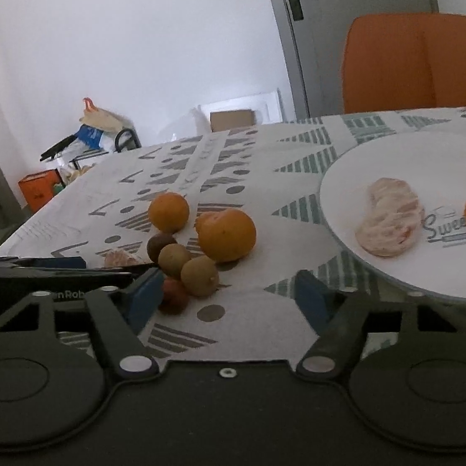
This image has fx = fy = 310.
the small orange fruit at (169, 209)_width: 3.7 centimeters
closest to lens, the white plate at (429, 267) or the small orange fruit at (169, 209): the white plate
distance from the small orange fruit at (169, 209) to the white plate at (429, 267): 21.1 centimeters
